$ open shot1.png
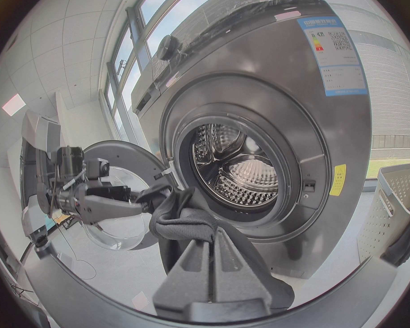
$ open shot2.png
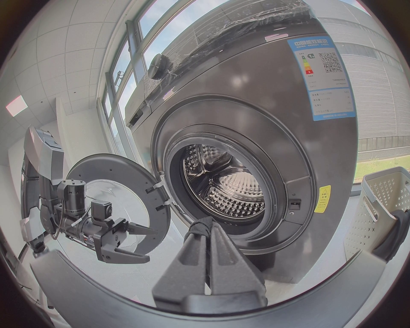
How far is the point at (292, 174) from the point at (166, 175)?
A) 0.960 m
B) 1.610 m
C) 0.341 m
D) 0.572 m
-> C
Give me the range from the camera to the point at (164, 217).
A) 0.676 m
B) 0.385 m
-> B
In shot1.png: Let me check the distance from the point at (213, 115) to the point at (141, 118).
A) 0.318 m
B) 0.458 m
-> A
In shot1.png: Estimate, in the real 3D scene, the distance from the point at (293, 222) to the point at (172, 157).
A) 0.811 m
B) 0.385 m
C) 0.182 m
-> B
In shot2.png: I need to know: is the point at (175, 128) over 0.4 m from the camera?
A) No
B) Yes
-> A
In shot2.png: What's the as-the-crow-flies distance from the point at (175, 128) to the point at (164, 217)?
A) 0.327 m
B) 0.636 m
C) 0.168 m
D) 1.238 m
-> A
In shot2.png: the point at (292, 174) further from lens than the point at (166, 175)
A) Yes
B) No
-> B
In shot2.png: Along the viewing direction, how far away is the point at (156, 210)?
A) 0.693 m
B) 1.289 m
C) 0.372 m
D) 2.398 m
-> C
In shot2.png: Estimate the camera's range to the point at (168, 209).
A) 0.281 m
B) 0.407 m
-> B
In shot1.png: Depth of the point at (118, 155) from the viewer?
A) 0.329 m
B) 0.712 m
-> A
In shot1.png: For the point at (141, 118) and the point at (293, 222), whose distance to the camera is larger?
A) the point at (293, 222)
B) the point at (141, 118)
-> B
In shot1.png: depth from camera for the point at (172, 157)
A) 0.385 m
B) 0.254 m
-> A
